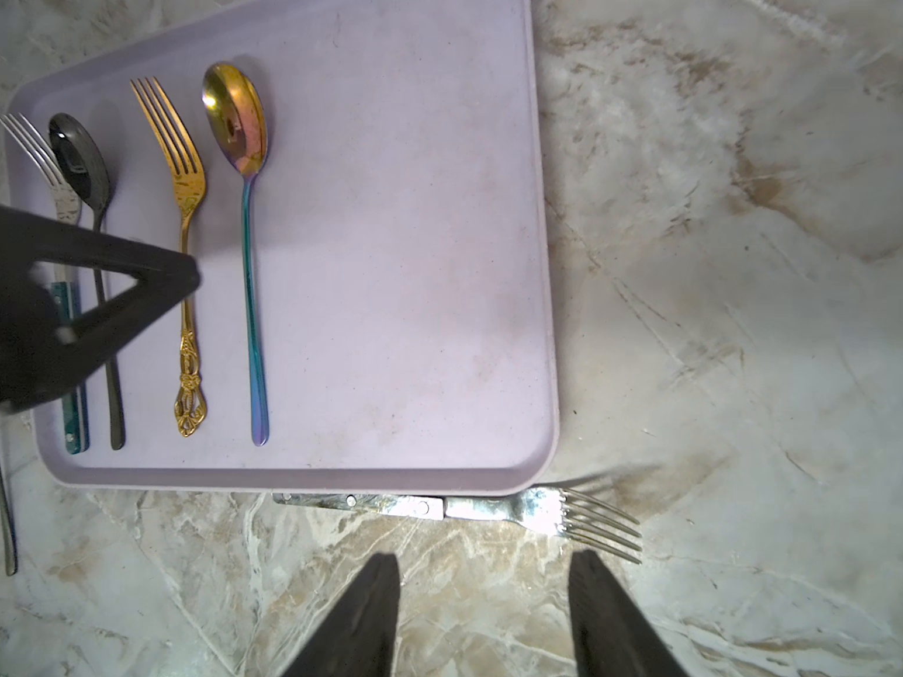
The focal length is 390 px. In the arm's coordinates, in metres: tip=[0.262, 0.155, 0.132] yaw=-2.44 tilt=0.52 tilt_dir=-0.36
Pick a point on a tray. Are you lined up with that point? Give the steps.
Tray: at (398, 200)
Spot straight below the gripper: (545, 452)
Gap right in the image ≈ -0.084 m
Gap up in the image ≈ 0.126 m
Image right, in the arm's axes = (cos(yaw), sin(yaw)) = (cos(-2.44), sin(-2.44)) = (-0.764, -0.645)
Image up, in the arm's axes = (-sin(yaw), cos(yaw)) = (0.645, -0.764)
Move = gap right * image right + gap up * image up = -0.084 * (-0.764, -0.645) + 0.126 * (0.645, -0.764) = (0.145, -0.042) m
Target = tip + move = (0.262, 0.155) + (0.145, -0.042) = (0.407, 0.113) m
Distance to move = sqrt(0.145^2 + (-0.042)^2) = 0.151 m
Lined up (within 0.02 m)? 0.151 >= 0.02, so no
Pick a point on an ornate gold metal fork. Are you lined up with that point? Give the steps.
Ornate gold metal fork: at (176, 144)
Spot straight below the gripper: (545, 452)
Gap right in the image ≈ -0.229 m
Gap up in the image ≈ 0.166 m
Image right, in the arm's axes = (cos(yaw), sin(yaw)) = (cos(-2.44), sin(-2.44)) = (-0.764, -0.645)
Image up, in the arm's axes = (-sin(yaw), cos(yaw)) = (0.645, -0.764)
Move = gap right * image right + gap up * image up = -0.229 * (-0.764, -0.645) + 0.166 * (0.645, -0.764) = (0.282, 0.021) m
Target = tip + move = (0.262, 0.155) + (0.282, 0.021) = (0.544, 0.176) m
Distance to move = sqrt(0.282^2 + 0.021^2) = 0.283 m
Lined up (within 0.02 m)? 0.283 >= 0.02, so no
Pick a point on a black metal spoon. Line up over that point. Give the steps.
Black metal spoon: at (71, 142)
Spot straight below the gripper: (545, 452)
Gap right in the image ≈ -0.300 m
Gap up in the image ≈ 0.170 m
Image right, in the arm's axes = (cos(yaw), sin(yaw)) = (cos(-2.44), sin(-2.44)) = (-0.764, -0.645)
Image up, in the arm's axes = (-sin(yaw), cos(yaw)) = (0.645, -0.764)
Move = gap right * image right + gap up * image up = -0.300 * (-0.764, -0.645) + 0.170 * (0.645, -0.764) = (0.339, 0.064) m
Target = tip + move = (0.262, 0.155) + (0.339, 0.064) = (0.601, 0.219) m
Distance to move = sqrt(0.339^2 + 0.064^2) = 0.345 m
Already lined up (within 0.02 m)? 0.345 >= 0.02, so no
